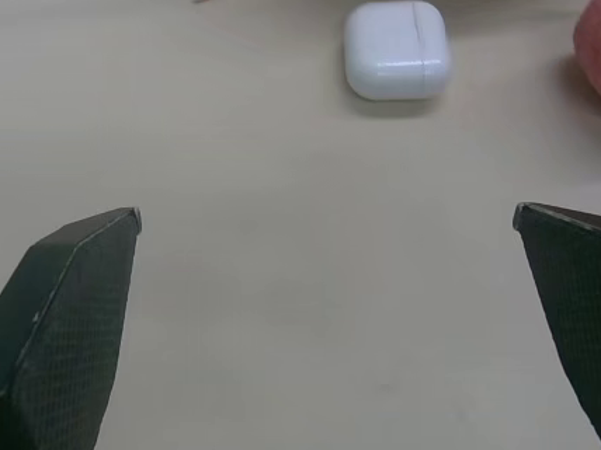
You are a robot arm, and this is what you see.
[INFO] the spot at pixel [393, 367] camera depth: 0.158 m
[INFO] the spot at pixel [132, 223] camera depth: 0.097 m
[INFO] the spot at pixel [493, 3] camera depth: 0.261 m
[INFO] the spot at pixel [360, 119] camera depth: 0.229 m
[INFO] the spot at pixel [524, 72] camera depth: 0.240 m
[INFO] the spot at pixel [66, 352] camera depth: 0.066 m
